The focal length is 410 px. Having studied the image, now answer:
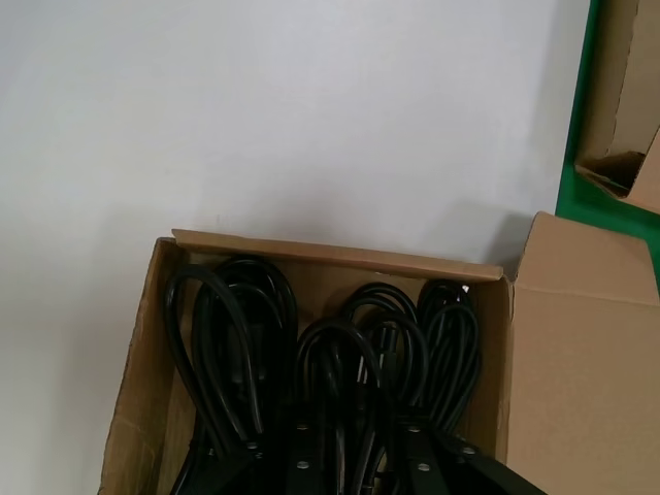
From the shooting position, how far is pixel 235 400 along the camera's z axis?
0.207 m

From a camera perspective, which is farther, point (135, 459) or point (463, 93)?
point (463, 93)

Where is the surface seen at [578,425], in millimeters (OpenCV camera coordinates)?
(149, 106, 242)

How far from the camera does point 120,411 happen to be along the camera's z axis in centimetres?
19.0

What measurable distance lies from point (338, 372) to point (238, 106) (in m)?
0.173

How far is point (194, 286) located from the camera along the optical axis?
0.237 meters

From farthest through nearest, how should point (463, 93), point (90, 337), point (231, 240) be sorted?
point (463, 93) → point (90, 337) → point (231, 240)

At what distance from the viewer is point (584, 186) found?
30.4cm

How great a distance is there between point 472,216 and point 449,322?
0.263ft

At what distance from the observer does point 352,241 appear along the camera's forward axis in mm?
265

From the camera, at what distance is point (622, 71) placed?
0.265m

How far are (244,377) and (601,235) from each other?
250 millimetres

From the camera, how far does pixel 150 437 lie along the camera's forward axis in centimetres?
22.0

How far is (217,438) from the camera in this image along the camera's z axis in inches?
7.78

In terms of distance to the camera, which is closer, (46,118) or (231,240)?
(231,240)

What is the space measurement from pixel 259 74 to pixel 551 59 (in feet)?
0.711

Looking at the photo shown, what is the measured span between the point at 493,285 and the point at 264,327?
134 millimetres

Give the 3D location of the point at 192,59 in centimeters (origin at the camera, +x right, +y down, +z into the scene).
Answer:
(-8.8, -12.0, 25.2)

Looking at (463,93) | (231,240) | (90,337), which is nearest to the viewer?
(231,240)

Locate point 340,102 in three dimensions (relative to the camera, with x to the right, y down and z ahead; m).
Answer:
(0.006, -0.098, 0.268)

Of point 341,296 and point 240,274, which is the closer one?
point 240,274

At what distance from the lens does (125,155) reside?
9.56 inches

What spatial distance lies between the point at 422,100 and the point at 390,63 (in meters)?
0.033
